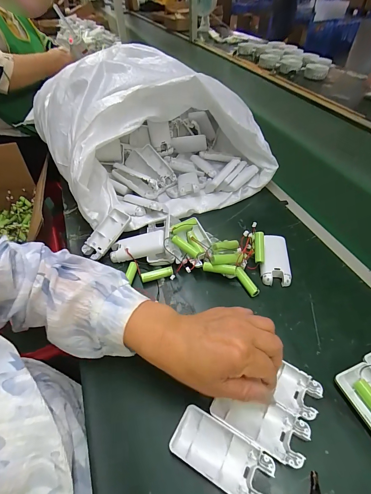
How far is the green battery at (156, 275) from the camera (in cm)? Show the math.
Edge pixels: (140, 278), (173, 270)
Physical size ~ 5.2 cm
Apparent size = sqrt((173 - 140)**2 + (278 - 270)**2) = 34 px
Focal length ~ 260 px
Distance = focal length * physical size / apparent size = 260 * 5.2 / 34 = 39.8 cm
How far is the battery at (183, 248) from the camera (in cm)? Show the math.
Edge pixels: (172, 236), (198, 257)
Physical size ~ 5.2 cm
Apparent size = sqrt((198 - 172)**2 + (257 - 236)**2) = 33 px
Distance = focal length * physical size / apparent size = 260 * 5.2 / 33 = 41.0 cm
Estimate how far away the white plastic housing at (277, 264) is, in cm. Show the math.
Edge pixels: (271, 235), (271, 285)
Physical size ~ 8.1 cm
Apparent size = 285 - 235 = 50 px
Distance = focal length * physical size / apparent size = 260 * 8.1 / 50 = 42.1 cm
